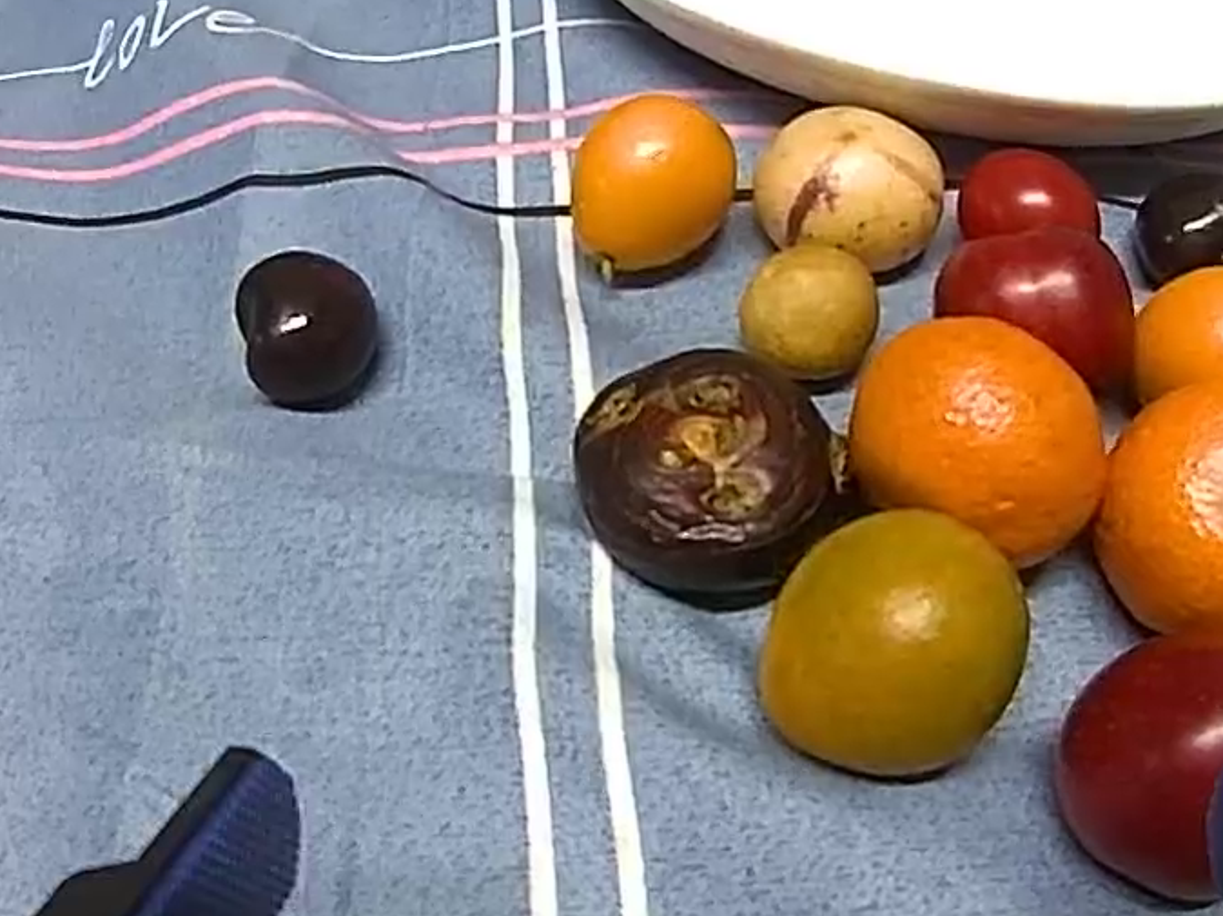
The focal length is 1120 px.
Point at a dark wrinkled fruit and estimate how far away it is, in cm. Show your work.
Location: (704, 472)
Edge pixels: (622, 569), (788, 372)
Size in the image = √((788 − 622)² + (569 − 372)²) = 258 px
Actual size ≈ 4.4 cm
Distance = focal length × actual size / size in the image = 1120 × 4.4 / 258 = 19.1 cm
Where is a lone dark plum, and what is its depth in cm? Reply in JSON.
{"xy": [305, 325], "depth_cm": 20.2}
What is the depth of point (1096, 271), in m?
0.21
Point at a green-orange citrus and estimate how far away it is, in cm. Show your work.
Location: (893, 643)
Edge pixels: (842, 769), (950, 518)
Size in the image = √((950 − 842)² + (769 − 518)²) = 273 px
Actual size ≈ 4.0 cm
Distance = focal length × actual size / size in the image = 1120 × 4.0 / 273 = 16.4 cm
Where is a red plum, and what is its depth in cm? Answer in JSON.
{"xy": [1176, 757], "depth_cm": 13.9}
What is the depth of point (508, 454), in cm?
20.5
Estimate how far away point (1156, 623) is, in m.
0.18
